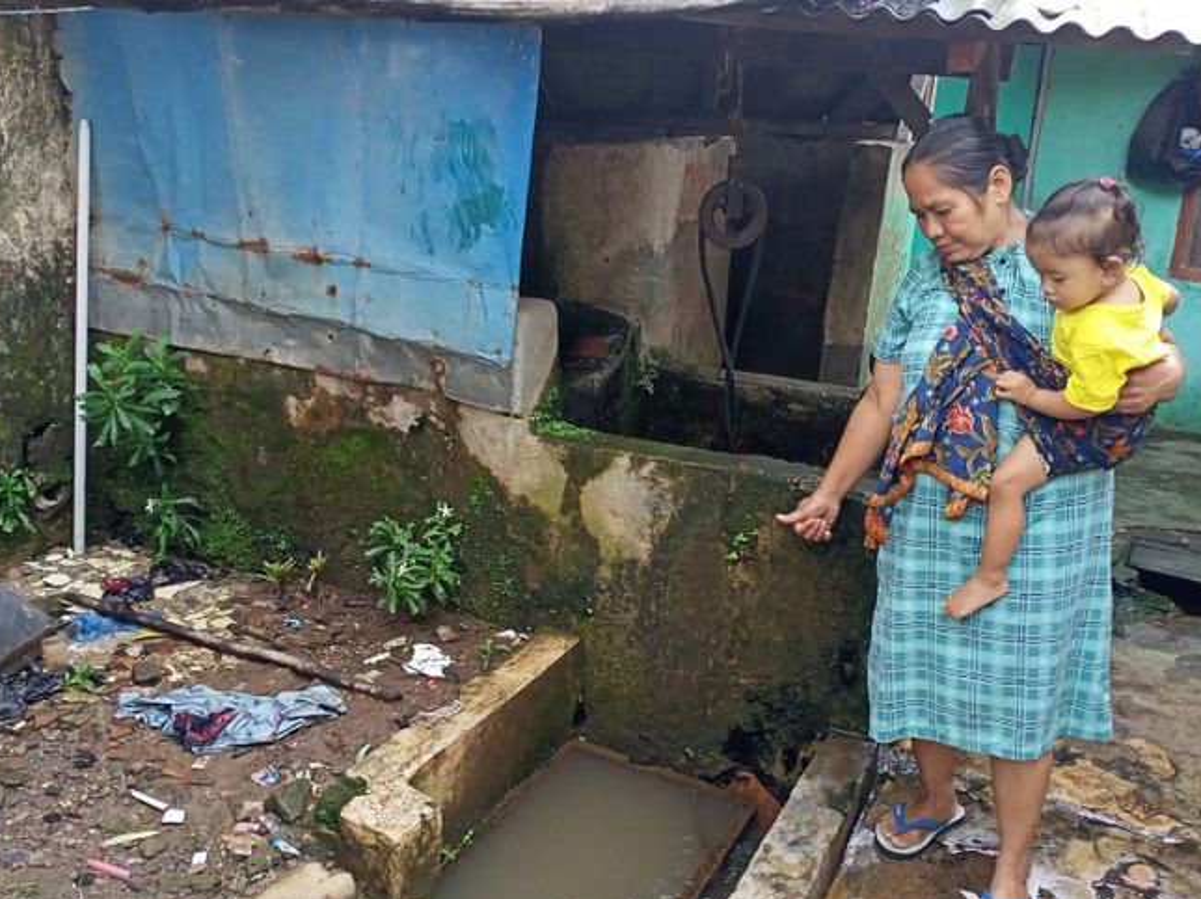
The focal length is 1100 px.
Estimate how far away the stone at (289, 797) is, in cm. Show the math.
Opposite edges: (275, 815), (310, 780)
Real size ~ 16.2 cm
Size in pixels = sqrt((310 - 275)**2 + (815 - 780)**2) = 49 px
Distance from the camera = focal length * real size / size in pixels = 1100 * 16.2 / 49 = 363.7 cm
